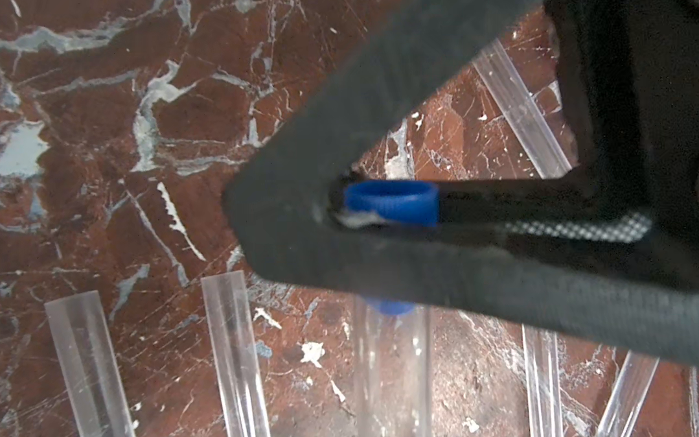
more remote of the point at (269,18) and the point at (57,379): The point at (269,18)
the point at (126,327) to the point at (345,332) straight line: 82 millimetres
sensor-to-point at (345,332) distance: 186 millimetres
